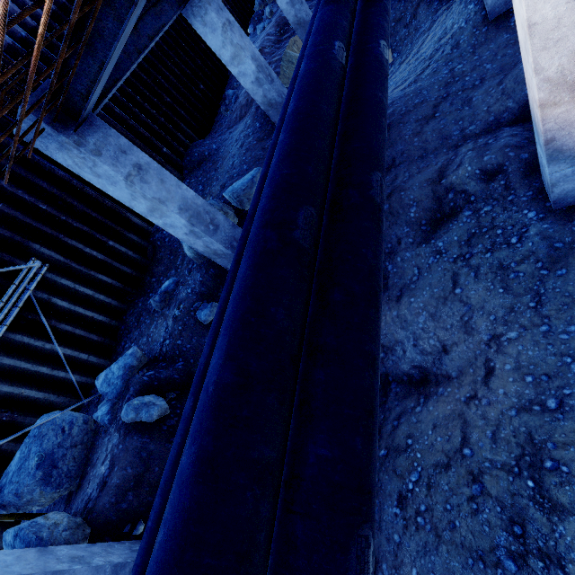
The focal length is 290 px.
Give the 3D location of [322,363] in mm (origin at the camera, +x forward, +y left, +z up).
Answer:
(2275, -281, -601)

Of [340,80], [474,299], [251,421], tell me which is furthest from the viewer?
[340,80]

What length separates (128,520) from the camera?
4.25 m

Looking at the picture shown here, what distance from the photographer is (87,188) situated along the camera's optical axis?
788 centimetres

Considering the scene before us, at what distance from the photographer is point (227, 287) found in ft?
12.8

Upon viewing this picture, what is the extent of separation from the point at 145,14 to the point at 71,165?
11.6 feet

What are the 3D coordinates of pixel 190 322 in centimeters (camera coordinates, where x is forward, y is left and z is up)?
(619, 208, -74)

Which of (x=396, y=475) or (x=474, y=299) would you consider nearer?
(x=396, y=475)

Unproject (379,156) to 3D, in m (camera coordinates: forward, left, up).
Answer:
(3.46, -1.11, 1.57)

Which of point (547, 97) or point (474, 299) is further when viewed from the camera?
point (474, 299)

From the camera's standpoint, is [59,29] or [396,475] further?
[396,475]

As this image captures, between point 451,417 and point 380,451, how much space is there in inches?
36.1

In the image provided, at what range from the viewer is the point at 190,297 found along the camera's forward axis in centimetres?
647

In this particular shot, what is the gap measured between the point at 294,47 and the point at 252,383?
13279mm

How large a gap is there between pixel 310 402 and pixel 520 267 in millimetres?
2930

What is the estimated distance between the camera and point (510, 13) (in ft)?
17.8

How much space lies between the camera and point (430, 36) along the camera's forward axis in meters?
7.31

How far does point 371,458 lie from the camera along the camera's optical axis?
2.03 meters

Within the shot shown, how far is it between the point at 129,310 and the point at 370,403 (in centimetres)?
755

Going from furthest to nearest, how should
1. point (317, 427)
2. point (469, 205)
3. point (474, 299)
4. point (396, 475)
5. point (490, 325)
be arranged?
point (469, 205) → point (474, 299) → point (490, 325) → point (396, 475) → point (317, 427)

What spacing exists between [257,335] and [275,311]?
232 millimetres

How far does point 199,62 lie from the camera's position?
39.0ft

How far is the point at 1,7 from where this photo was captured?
54.9 inches
